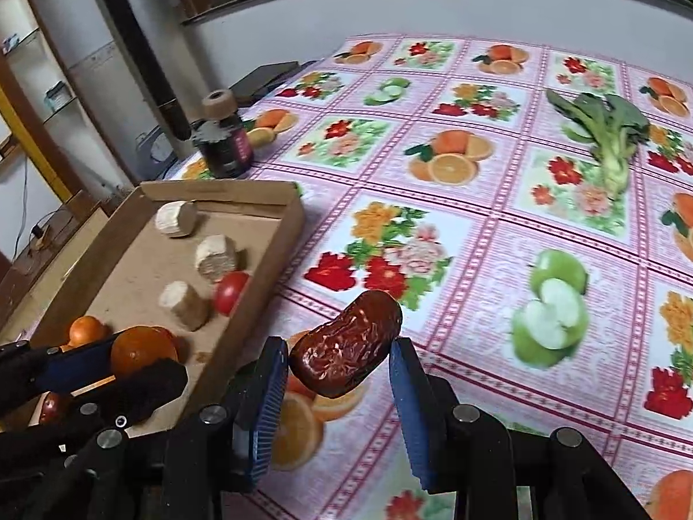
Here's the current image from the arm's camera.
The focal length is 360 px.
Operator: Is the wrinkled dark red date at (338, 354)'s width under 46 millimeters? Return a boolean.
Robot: True
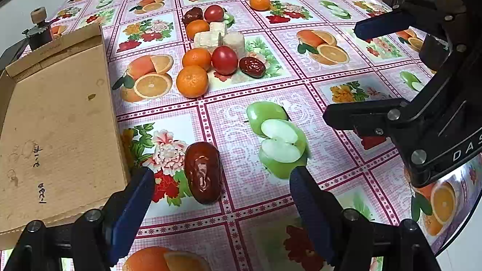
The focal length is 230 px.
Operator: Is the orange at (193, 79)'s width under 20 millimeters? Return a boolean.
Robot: False
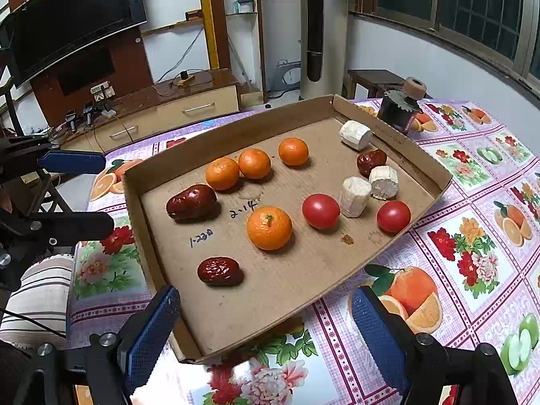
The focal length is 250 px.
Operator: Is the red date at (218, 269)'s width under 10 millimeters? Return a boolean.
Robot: False
